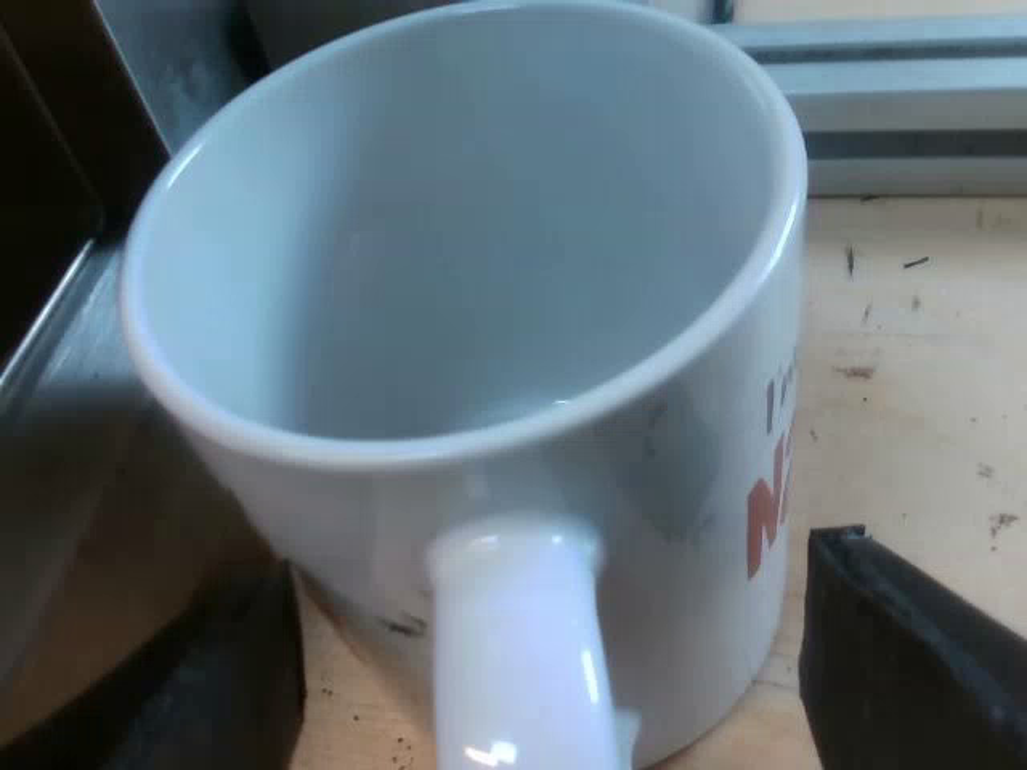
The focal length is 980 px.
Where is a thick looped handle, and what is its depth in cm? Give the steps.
Location: (514, 640)
Edge pixels: (433, 647), (602, 641)
Span in the image = sqrt((602 - 433)^2 + (647 - 641)^2) = 169 px
Actual span: about 1.7 cm
Distance = focal length * actual span / span in the image = 980 * 1.7 / 169 = 9.9 cm
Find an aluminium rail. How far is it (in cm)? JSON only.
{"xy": [899, 97], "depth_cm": 21.9}
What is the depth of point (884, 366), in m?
0.21
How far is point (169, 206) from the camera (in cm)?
12.6
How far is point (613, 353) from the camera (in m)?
0.18
